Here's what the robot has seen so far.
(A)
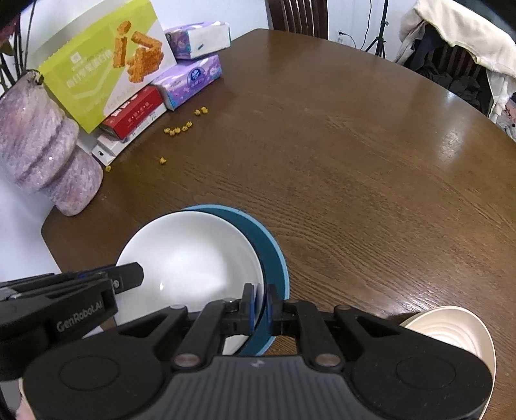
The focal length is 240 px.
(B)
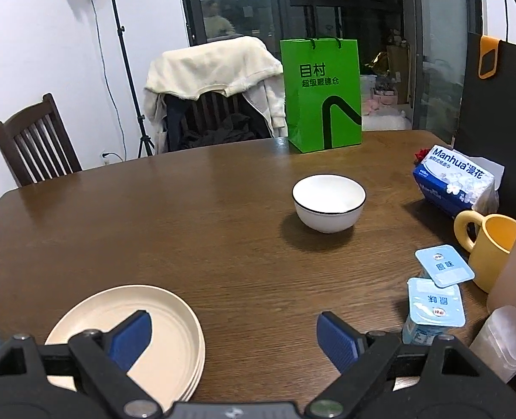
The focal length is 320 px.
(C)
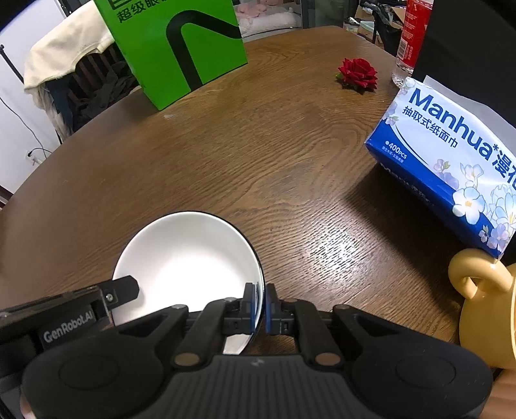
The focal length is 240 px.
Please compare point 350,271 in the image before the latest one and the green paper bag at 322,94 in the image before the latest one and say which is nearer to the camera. Point 350,271 in the image before the latest one
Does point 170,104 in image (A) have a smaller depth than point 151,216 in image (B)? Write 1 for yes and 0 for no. 1
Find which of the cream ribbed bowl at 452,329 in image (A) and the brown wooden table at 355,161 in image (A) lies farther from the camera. The brown wooden table
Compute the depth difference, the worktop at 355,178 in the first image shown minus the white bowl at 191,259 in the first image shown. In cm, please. 12.4 centimeters
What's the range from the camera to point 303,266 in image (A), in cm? 25.9 centimeters
